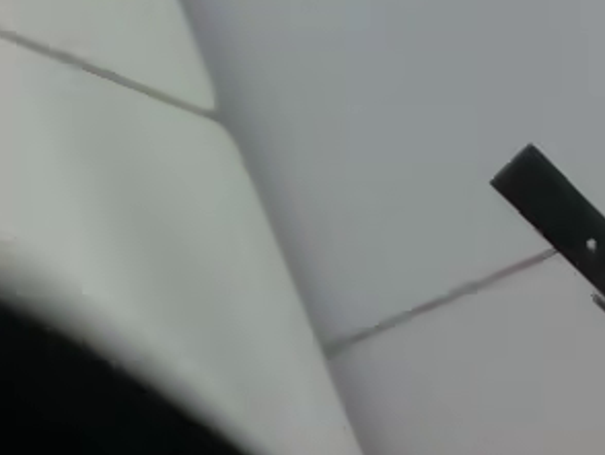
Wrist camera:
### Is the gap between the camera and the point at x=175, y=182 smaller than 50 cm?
no

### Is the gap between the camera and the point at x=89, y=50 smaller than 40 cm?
no

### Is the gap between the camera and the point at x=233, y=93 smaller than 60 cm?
no

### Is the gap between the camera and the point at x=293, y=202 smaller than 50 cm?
no

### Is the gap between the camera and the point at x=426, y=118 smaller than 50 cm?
no

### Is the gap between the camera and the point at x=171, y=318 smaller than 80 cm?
yes

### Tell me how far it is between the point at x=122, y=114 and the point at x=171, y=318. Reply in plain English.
Taking depth into account, the point at x=122, y=114 and the point at x=171, y=318 are 12.3 cm apart.

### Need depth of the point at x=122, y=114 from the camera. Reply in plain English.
Measured from the camera, the point at x=122, y=114 is 66.5 cm away.

